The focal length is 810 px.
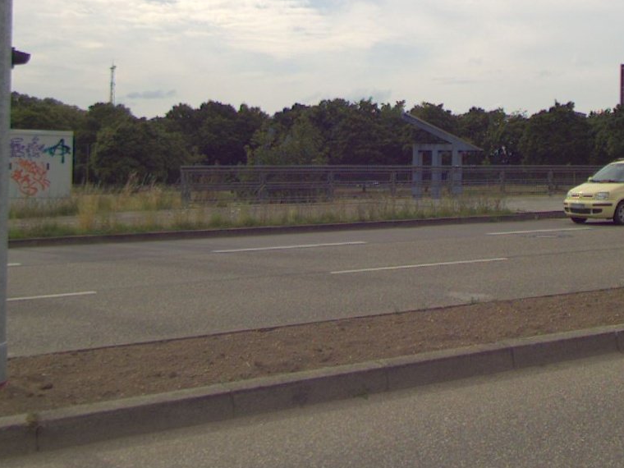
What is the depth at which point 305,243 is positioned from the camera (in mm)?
13796

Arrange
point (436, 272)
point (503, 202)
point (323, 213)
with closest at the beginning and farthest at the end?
point (436, 272)
point (323, 213)
point (503, 202)

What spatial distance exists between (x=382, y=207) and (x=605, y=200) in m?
5.38

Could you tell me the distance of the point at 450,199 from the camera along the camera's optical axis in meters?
20.7

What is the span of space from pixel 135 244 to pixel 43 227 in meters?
2.60

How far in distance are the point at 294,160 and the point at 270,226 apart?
5554mm

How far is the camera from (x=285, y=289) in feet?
28.9

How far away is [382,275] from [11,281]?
4.38 metres

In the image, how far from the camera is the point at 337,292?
8.55m

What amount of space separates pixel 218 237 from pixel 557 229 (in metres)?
6.62

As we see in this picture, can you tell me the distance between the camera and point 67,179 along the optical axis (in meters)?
21.9

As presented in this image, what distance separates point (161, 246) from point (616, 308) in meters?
8.92

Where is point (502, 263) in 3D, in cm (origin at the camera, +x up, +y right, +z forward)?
(-37, 253, 1062)

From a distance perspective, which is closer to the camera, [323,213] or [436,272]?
[436,272]

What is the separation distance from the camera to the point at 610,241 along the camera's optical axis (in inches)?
512

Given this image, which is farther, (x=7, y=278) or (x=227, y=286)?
(x=7, y=278)

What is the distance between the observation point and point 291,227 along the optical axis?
18.2 metres

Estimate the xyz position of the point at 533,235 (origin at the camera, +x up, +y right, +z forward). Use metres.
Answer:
(-0.03, 4.03, 14.52)

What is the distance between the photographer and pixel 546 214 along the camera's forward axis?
2048 cm

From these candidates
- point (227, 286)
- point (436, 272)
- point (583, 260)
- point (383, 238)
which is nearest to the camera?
point (227, 286)

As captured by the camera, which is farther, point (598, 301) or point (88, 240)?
point (88, 240)

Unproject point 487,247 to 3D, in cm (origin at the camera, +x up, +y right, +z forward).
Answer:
(-20, 275, 1257)

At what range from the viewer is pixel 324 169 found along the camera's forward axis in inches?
932
